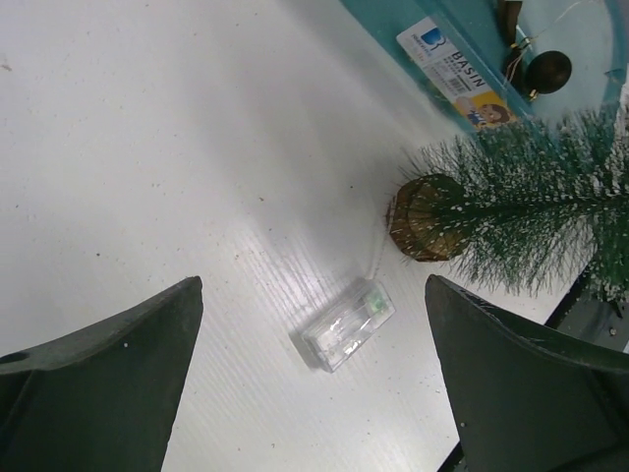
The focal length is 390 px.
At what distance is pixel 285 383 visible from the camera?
27.6 centimetres

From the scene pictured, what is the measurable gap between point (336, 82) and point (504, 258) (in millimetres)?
195

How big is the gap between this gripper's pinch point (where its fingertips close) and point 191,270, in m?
0.130

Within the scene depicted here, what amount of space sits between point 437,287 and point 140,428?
3.98 inches

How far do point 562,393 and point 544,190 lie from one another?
204 millimetres

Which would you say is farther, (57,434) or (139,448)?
(139,448)

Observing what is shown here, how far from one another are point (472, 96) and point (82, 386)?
357mm

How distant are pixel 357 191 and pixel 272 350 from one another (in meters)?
0.146

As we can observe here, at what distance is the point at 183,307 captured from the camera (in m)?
0.128

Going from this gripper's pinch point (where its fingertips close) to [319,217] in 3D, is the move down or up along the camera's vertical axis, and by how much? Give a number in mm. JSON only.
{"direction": "up", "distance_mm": 34}

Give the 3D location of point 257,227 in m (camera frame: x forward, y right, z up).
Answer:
(0.277, -0.043, 0.008)

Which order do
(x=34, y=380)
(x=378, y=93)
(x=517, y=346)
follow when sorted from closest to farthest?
(x=34, y=380), (x=517, y=346), (x=378, y=93)

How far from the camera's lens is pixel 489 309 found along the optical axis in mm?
106

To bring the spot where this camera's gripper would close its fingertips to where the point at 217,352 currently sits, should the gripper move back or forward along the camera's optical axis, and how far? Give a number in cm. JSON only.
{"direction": "forward", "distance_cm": 10.4}

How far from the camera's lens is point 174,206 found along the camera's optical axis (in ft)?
0.818

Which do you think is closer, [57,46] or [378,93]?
[57,46]

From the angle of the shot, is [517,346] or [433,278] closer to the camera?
[517,346]

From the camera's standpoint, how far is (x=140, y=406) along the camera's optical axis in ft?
0.318

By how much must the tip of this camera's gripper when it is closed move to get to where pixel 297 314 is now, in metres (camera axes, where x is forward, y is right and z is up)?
(0.137, -0.013, -0.038)

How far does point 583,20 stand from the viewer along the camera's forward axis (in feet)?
1.464

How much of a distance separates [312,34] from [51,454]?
32.8 cm

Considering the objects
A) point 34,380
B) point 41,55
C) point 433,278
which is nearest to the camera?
point 34,380

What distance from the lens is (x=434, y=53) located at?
317 mm

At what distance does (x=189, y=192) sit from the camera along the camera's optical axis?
0.255m

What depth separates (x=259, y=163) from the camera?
0.928ft

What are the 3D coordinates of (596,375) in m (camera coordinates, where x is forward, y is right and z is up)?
(0.059, 0.043, -0.021)

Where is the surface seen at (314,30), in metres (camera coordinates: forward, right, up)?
(0.319, -0.003, 0.174)
